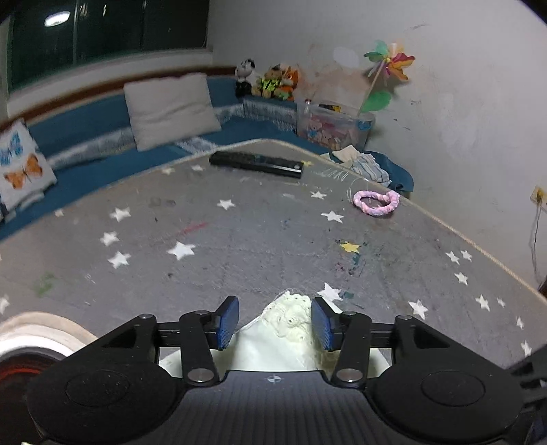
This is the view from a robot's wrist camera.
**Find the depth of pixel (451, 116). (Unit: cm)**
99.9

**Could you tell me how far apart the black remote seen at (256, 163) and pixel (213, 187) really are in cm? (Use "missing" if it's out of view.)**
9.1

